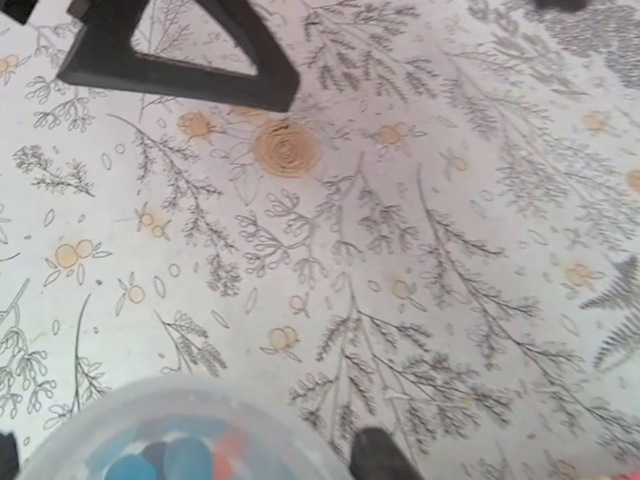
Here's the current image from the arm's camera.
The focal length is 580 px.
* **the surface at <551, 420> depth value:** 0.31 metres
* **camera-to-surface at <19, 168> distance:** 0.30 metres
* **camera-to-surface at <29, 314> distance:** 0.27 metres
* **point-to-point distance the surface at <188, 305>–the surface at <19, 168>:** 0.12 metres
